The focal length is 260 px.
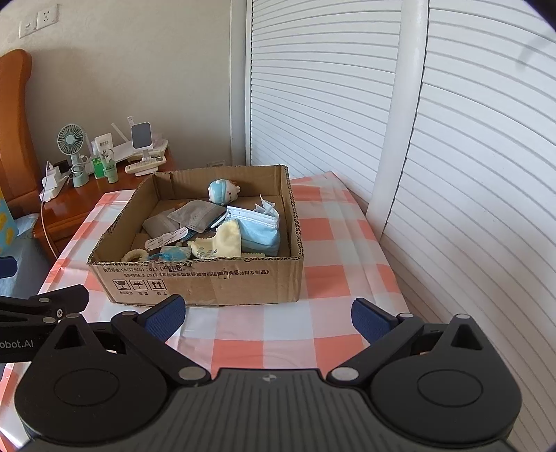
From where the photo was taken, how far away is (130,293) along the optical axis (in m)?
0.282

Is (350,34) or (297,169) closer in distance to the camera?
(350,34)

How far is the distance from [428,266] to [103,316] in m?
0.489

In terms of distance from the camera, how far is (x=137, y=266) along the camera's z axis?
0.251m

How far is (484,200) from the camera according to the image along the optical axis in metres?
0.246

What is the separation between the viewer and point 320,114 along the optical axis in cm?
57.7

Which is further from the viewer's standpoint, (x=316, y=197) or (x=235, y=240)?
(x=316, y=197)

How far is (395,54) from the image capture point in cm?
32.2

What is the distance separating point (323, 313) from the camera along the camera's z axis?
30.0 centimetres

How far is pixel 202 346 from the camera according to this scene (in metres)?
0.264

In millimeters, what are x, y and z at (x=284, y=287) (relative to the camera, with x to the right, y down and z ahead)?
(15, 55, 284)

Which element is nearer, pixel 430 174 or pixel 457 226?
pixel 457 226

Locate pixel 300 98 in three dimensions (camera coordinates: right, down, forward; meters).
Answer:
(0.080, -0.376, 0.628)

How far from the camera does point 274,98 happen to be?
29.85 inches

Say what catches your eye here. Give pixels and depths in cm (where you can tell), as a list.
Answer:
- round blue plush toy [222, 190]: 42.9 cm
- blue face mask [256, 229]: 34.1 cm
- yellow cloth [226, 241]: 33.1 cm
- open cardboard box [208, 282]: 27.2 cm
- cream scrunchie [136, 256]

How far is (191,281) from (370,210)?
34.8 cm

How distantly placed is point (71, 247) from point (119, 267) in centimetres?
23.3

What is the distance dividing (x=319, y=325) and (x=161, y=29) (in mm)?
1041
